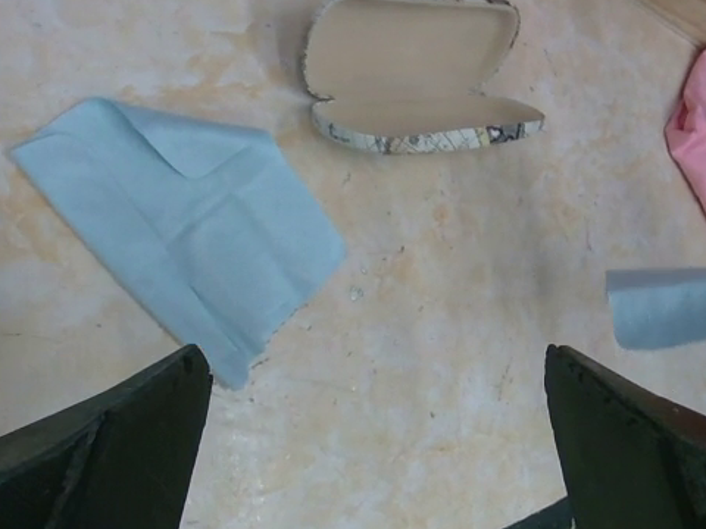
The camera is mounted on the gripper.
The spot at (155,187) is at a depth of 26.7 cm.
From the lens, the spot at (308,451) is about 29.3 cm away.
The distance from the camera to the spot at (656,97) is 55.3 cm.
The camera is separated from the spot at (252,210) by 29.4 cm.
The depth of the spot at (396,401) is 32.9 cm.
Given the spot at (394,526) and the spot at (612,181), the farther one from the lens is the spot at (612,181).
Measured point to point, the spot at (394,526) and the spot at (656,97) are 47.7 cm apart.
